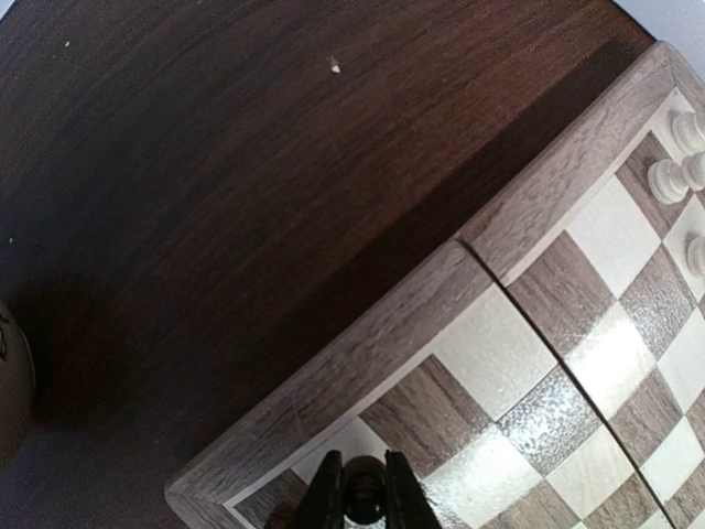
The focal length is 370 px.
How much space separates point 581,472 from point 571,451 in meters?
0.011

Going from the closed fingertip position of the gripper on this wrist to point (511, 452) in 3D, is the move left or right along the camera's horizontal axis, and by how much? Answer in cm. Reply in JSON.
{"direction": "right", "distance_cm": 4.7}

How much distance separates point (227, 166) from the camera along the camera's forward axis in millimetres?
137

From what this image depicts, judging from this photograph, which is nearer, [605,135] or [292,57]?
[605,135]

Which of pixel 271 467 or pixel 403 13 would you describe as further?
pixel 403 13

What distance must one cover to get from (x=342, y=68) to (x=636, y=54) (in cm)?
14.7

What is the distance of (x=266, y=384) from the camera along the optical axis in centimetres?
13.5

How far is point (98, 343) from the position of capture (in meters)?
0.140

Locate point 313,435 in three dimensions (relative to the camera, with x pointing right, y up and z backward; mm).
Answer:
(-15, -50, -107)

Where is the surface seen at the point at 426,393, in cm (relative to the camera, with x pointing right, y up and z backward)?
(1.9, -3.5, -10.5)

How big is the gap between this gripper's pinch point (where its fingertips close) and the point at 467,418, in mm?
34

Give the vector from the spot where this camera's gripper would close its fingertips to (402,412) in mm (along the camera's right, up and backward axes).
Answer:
(11, 12, -13)

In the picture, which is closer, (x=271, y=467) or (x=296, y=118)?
(x=271, y=467)

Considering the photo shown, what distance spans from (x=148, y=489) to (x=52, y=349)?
86 millimetres

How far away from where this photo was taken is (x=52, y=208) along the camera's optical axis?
0.471 ft

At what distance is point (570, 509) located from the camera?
101mm

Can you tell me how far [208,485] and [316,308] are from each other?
77 mm

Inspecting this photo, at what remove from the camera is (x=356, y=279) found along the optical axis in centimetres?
13.3

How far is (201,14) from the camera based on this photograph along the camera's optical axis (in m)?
0.141

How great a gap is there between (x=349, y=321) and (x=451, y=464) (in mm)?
61

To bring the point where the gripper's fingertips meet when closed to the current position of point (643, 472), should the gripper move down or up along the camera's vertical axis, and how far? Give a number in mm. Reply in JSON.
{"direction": "down", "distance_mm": 22}

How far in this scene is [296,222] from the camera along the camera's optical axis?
5.32 inches

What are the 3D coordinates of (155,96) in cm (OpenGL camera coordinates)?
(-9.6, 8.3, -14.1)

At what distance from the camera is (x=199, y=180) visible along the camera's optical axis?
138mm

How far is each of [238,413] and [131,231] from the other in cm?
9.0
